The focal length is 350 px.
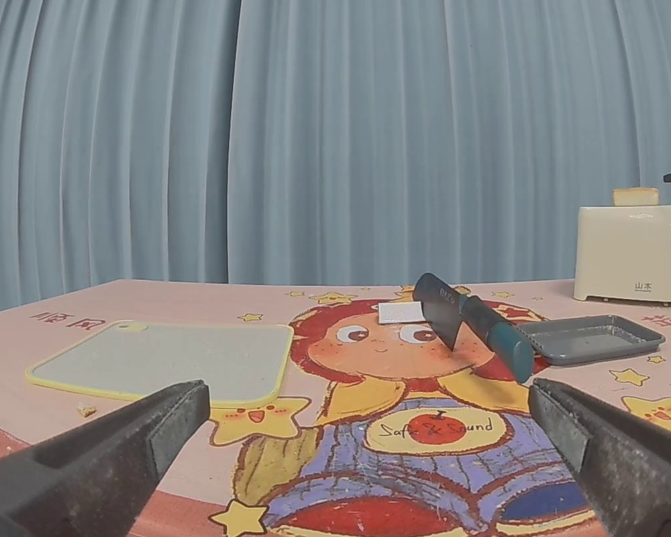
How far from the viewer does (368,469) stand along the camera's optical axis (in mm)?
196

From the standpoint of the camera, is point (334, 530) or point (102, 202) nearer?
point (334, 530)

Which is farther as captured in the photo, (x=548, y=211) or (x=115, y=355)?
(x=548, y=211)

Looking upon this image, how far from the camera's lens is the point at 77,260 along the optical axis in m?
1.369

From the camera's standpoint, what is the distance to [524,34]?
100.0 centimetres

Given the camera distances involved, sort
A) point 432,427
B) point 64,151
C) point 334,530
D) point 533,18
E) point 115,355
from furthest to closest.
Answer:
1. point 64,151
2. point 533,18
3. point 115,355
4. point 432,427
5. point 334,530

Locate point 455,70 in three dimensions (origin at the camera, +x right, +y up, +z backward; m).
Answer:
(0.425, 0.695, -1.052)

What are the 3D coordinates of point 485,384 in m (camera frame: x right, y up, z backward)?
(0.130, -0.105, -0.285)

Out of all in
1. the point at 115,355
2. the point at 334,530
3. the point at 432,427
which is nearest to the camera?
the point at 334,530

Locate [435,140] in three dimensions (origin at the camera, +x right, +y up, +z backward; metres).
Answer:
(0.348, 0.441, -1.112)

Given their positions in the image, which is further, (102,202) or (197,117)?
(102,202)

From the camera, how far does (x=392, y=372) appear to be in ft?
1.075

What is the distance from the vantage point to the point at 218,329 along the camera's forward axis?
444 millimetres

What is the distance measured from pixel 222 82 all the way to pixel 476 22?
0.991m

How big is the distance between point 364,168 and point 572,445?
1153 mm

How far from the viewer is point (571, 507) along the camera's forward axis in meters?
0.139

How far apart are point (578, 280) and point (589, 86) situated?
1034 mm

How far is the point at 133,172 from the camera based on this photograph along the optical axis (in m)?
1.261

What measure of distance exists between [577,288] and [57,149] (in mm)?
1968

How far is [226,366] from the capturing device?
0.334 meters

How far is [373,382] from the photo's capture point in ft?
1.014

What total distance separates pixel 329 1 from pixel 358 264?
3.302ft

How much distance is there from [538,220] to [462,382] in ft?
3.546
